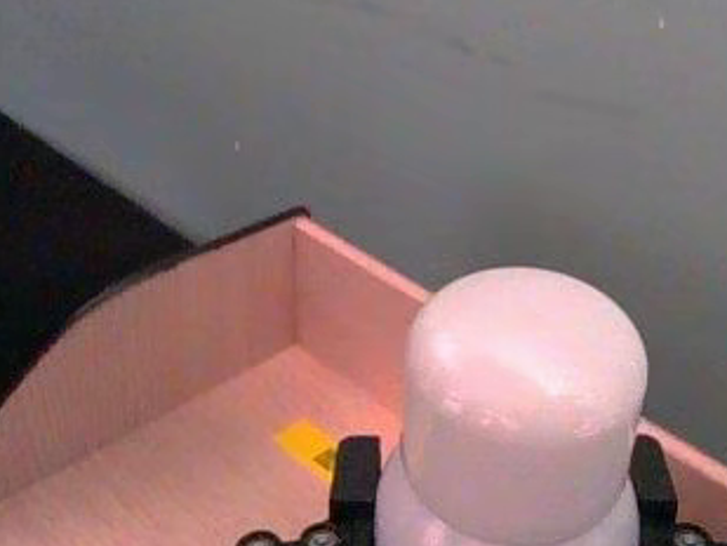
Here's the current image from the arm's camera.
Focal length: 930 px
required jaw opening for the round cap at [525, 368]	31 millimetres.
